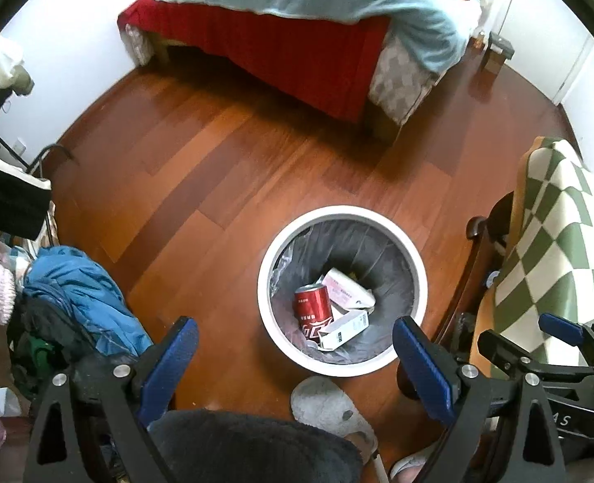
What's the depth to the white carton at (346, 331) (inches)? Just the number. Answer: 17.1
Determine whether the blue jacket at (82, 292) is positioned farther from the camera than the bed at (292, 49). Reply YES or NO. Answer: NO.
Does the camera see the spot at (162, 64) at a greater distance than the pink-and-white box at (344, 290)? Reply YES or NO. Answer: YES.
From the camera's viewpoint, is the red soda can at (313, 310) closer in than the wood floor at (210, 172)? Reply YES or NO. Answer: YES.
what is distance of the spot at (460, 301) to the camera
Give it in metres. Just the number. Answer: 0.533
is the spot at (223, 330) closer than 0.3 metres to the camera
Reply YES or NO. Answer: NO.
